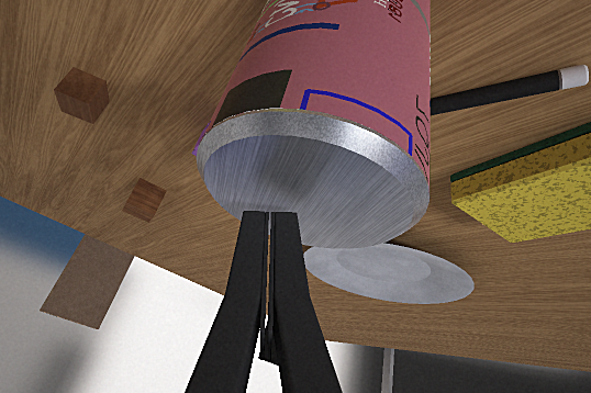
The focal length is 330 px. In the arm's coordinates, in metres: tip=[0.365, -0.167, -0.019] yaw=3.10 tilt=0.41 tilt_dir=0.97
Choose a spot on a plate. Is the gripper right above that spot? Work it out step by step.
Plate: pixel (390, 273)
Where the gripper would land: (275, 207)
Gap right in the image ≈ 0.131 m
Gap up in the image ≈ -0.311 m
Image right, in the arm's axes = (cos(yaw), sin(yaw)) = (cos(3.10), sin(3.10)) = (-0.999, 0.042)
Image up, in the arm's axes = (-sin(yaw), cos(yaw)) = (-0.042, -0.999)
Move = gap right · image right + gap up · image up = 0.131 · (-0.999, 0.042) + (-0.311) · (-0.042, -0.999) = (-0.118, 0.316) m
Goal = tip + move = (0.365, -0.167) + (-0.118, 0.316) = (0.247, 0.149) m
Distance to move = √((-0.118)² + 0.316²) = 0.337 m
Lined up (within 0.02 m)? 0.337 ≥ 0.02, so no
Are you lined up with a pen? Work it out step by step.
Pen: pixel (512, 89)
Where the gripper would land: (275, 207)
Gap right in the image ≈ 0.097 m
Gap up in the image ≈ -0.014 m, after correcting for the viewing angle (in raw pixels, the point is above the landing spot)
Image right, in the arm's axes = (cos(yaw), sin(yaw)) = (cos(3.10), sin(3.10)) = (-0.999, 0.042)
Image up, in the arm's axes = (-sin(yaw), cos(yaw)) = (-0.042, -0.999)
Move = gap right · image right + gap up · image up = 0.097 · (-0.999, 0.042) + (-0.014) · (-0.042, -0.999) = (-0.096, 0.018) m
Goal = tip + move = (0.365, -0.167) + (-0.096, 0.018) = (0.269, -0.149) m
Distance to move = √((-0.096)² + 0.018²) = 0.098 m
Lined up (within 0.02 m)? 0.098 ≥ 0.02, so no
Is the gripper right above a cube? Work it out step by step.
Cube: pixel (82, 94)
Where the gripper would land: (275, 207)
Gap right in the image ≈ -0.166 m
Gap up in the image ≈ -0.071 m, after correcting for the viewing angle (in raw pixels, the point is above the landing spot)
Image right, in the arm's axes = (cos(yaw), sin(yaw)) = (cos(3.10), sin(3.10)) = (-0.999, 0.042)
Image up, in the arm's axes = (-sin(yaw), cos(yaw)) = (-0.042, -0.999)
Move = gap right · image right + gap up · image up = -0.166 · (-0.999, 0.042) + (-0.071) · (-0.042, -0.999) = (0.169, 0.064) m
Goal = tip + move = (0.365, -0.167) + (0.169, 0.064) = (0.534, -0.103) m
Distance to move = √(0.169² + 0.064²) = 0.181 m
Lined up (within 0.02 m)? 0.181 ≥ 0.02, so no
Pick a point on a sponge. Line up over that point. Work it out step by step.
Sponge: pixel (545, 184)
Where the gripper would land: (275, 207)
Gap right in the image ≈ 0.140 m
Gap up in the image ≈ -0.060 m, after correcting for the viewing angle (in raw pixels, the point is above the landing spot)
Image right, in the arm's axes = (cos(yaw), sin(yaw)) = (cos(3.10), sin(3.10)) = (-0.999, 0.042)
Image up, in the arm's axes = (-sin(yaw), cos(yaw)) = (-0.042, -0.999)
Move = gap right · image right + gap up · image up = 0.140 · (-0.999, 0.042) + (-0.060) · (-0.042, -0.999) = (-0.137, 0.066) m
Goal = tip + move = (0.365, -0.167) + (-0.137, 0.066) = (0.228, -0.101) m
Distance to move = √((-0.137)² + 0.066²) = 0.152 m
Lined up to begin with (within 0.02 m)? 0.152 ≥ 0.02, so no
